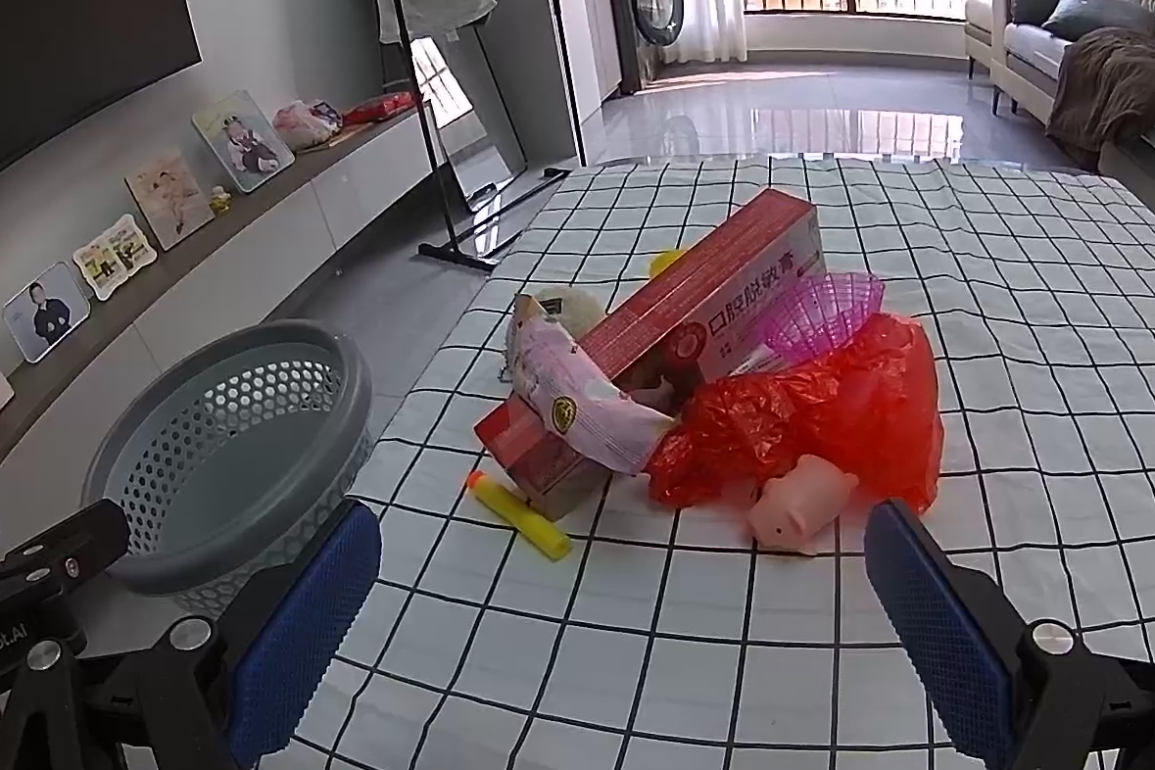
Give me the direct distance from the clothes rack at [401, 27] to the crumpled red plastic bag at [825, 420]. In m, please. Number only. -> 1.344
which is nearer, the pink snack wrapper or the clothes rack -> pink snack wrapper
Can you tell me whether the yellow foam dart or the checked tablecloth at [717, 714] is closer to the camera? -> checked tablecloth
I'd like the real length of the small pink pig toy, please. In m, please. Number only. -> 0.047
